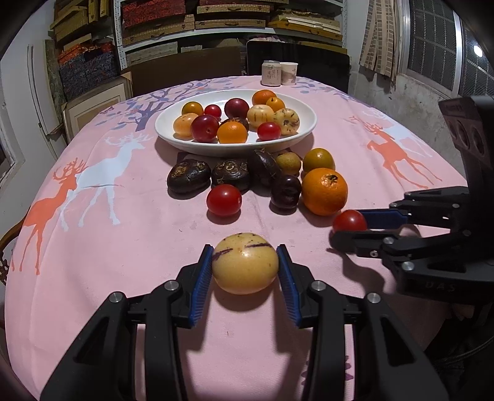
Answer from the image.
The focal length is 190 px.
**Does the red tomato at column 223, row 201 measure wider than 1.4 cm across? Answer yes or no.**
yes

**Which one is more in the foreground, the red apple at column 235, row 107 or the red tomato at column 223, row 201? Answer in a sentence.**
The closer one is the red tomato.

